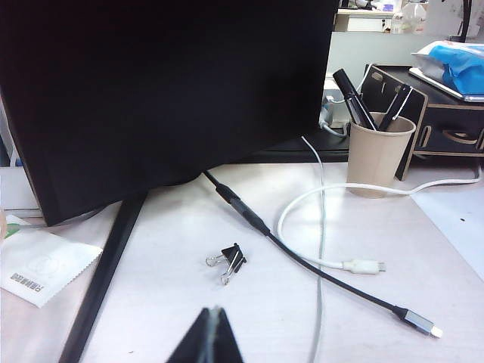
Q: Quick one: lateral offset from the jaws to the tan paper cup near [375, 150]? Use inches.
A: Approximately 6.1 inches to the right.
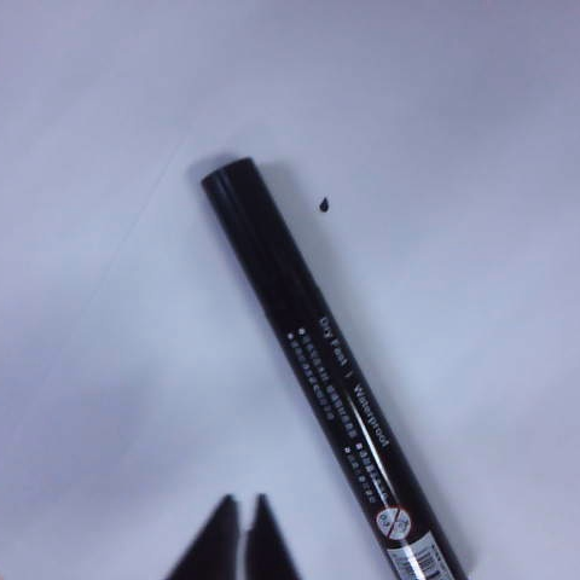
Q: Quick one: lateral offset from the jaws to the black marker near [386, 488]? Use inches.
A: Approximately 1.2 inches to the right.
